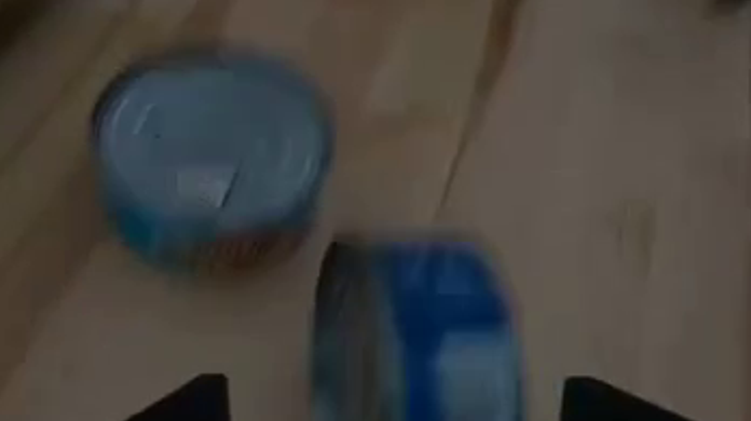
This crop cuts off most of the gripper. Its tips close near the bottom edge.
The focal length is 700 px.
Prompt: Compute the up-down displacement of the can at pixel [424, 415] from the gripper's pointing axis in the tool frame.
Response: 0.9 in down.

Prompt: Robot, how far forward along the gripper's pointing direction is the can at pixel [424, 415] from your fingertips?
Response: About 1.6 in.

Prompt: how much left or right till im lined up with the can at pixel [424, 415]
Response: 0.3 in to the right.

